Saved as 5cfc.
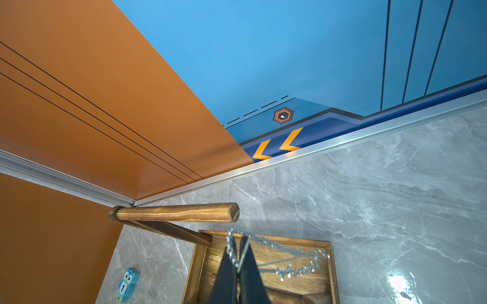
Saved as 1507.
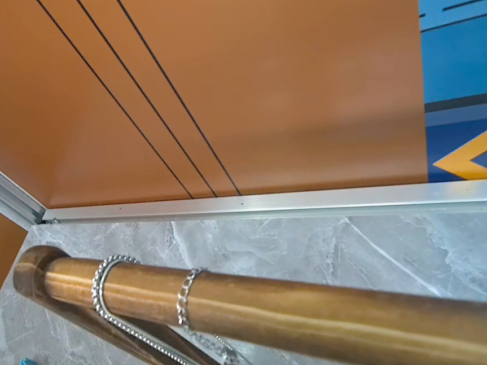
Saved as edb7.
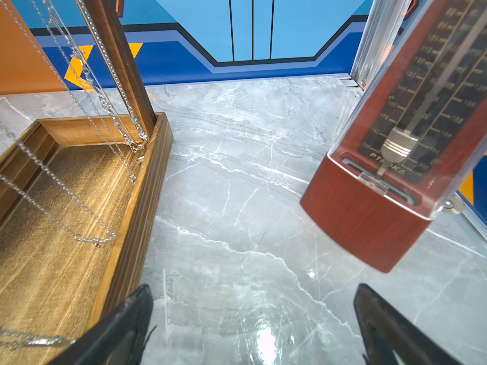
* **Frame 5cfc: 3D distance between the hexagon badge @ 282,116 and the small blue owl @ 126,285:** 24.5 inches
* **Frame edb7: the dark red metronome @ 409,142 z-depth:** 4.6 inches
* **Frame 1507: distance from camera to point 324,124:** 15.0 inches
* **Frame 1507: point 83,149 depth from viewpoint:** 19.1 inches
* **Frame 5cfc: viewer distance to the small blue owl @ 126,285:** 19.5 inches
